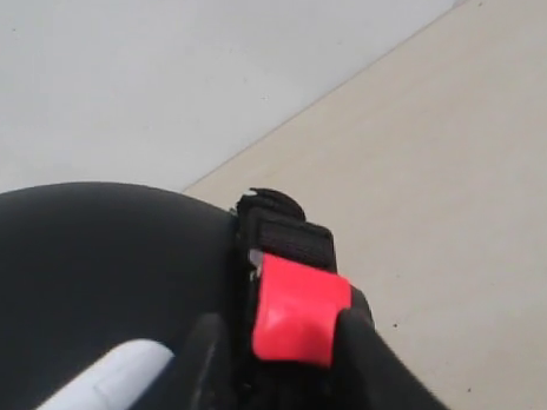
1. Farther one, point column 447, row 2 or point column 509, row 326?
Of point column 447, row 2 and point column 509, row 326, the more distant from the viewpoint is point column 447, row 2.
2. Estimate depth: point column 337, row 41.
Point column 337, row 41 is at a depth of 22.5in.
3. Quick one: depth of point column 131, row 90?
The camera is separated from point column 131, row 90 by 24.2in.
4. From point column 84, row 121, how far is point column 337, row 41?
The distance from point column 84, row 121 to point column 337, row 41 is 11.8in.
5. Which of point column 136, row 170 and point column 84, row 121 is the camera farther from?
Of point column 136, row 170 and point column 84, row 121, the one sitting further away is point column 136, row 170.
